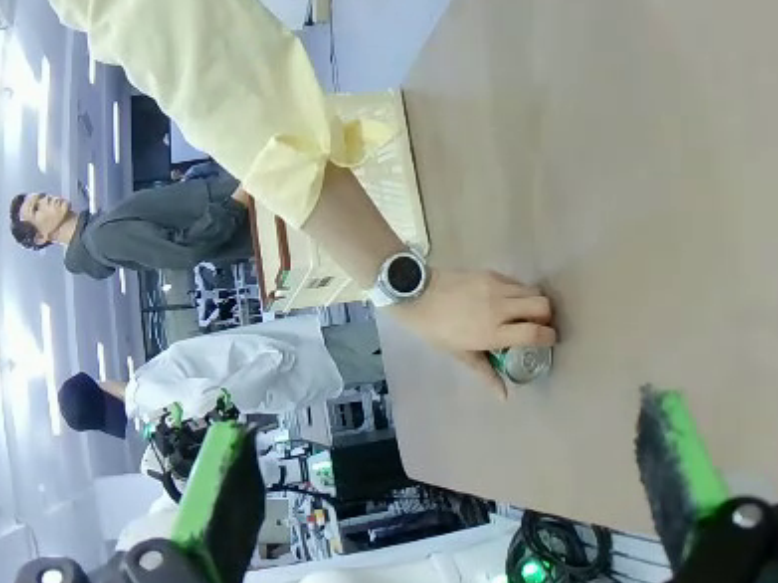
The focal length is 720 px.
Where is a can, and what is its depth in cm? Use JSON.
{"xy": [522, 365], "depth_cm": 68.0}
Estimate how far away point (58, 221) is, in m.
2.096
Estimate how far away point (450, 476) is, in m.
1.006
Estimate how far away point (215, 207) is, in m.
2.102
